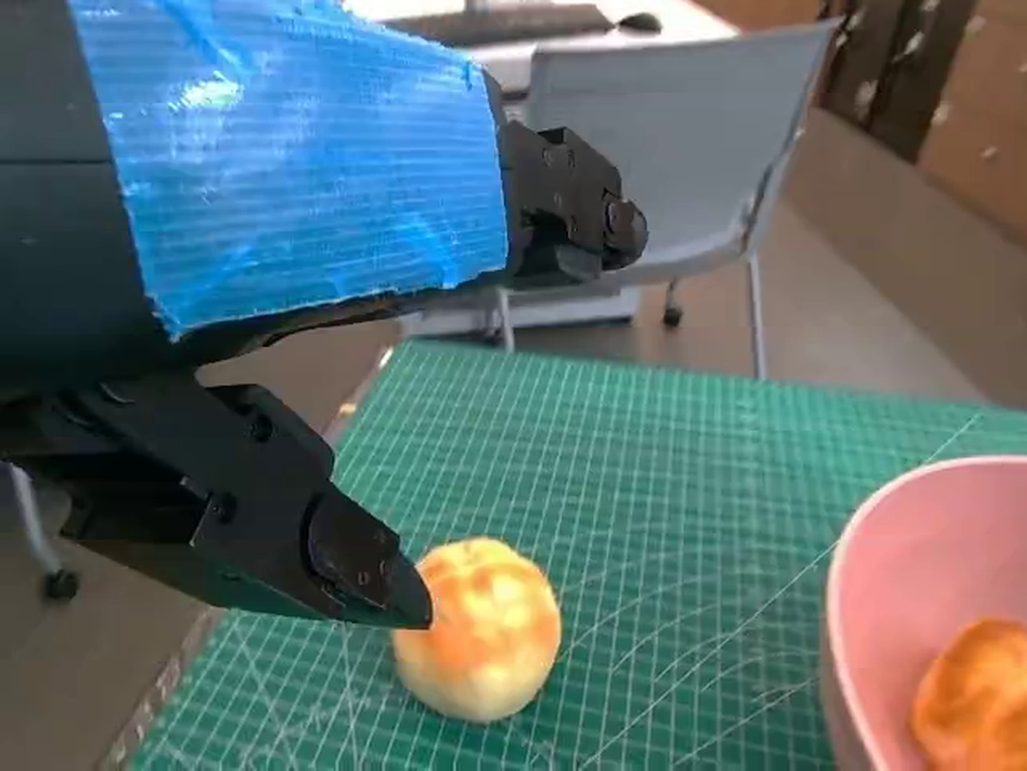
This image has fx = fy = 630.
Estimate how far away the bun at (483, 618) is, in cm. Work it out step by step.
Physical size ≈ 7.5 cm
Endpoints: (449, 715), (509, 547)
Apparent size = √((509 - 449)² + (715 - 547)²) = 178 px
Distance from the camera = focal length · physical size / apparent size = 630 · 7.5 / 178 = 26.5 cm
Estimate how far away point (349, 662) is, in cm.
29.6
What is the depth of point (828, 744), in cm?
26.2
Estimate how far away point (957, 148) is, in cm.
213.6
